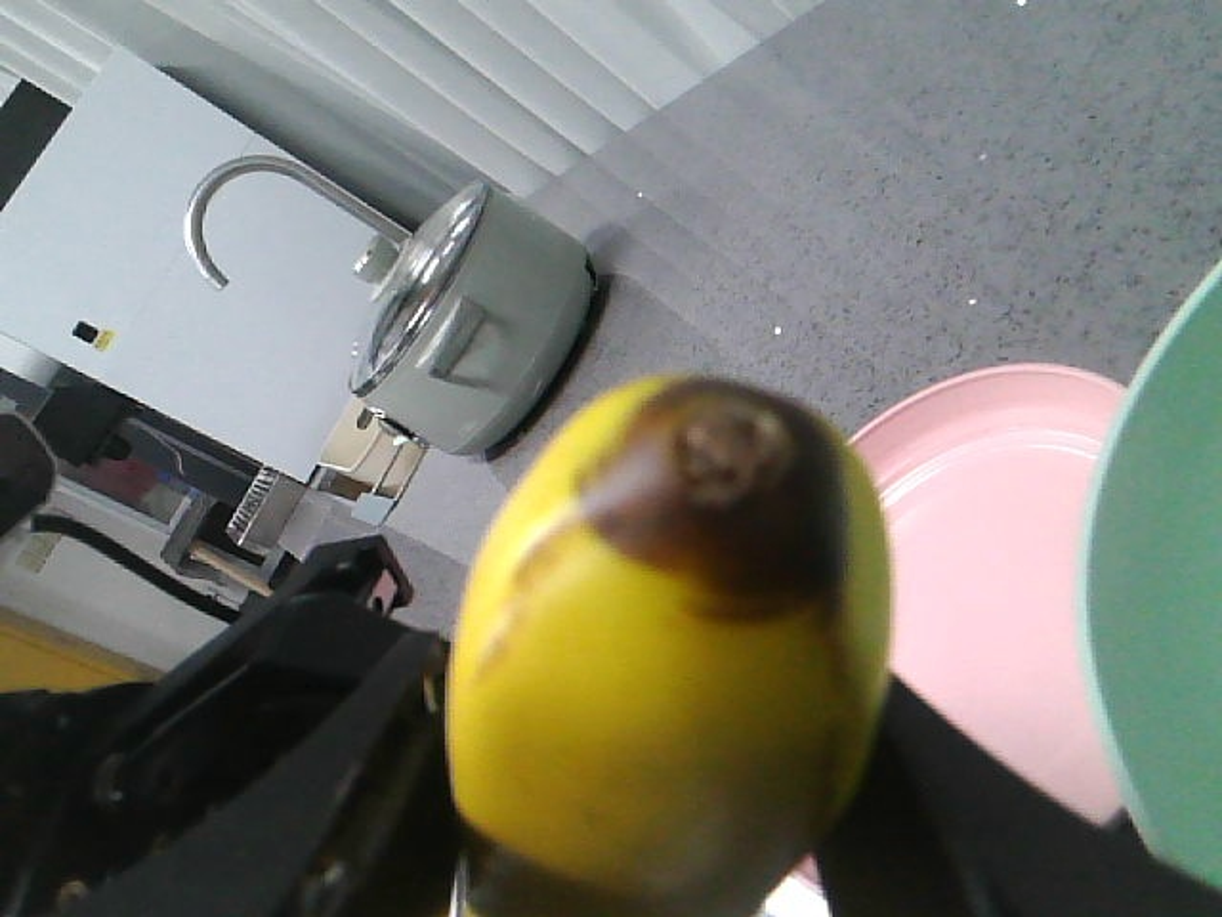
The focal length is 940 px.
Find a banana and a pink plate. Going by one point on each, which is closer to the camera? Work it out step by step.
Banana: pixel (669, 677), depth ~ 6.9 cm
Pink plate: pixel (982, 463), depth ~ 36.5 cm
Comparison: 6.9 < 36.5
Answer: banana
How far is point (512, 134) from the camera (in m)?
1.28
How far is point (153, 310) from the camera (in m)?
1.68
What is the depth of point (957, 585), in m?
0.35
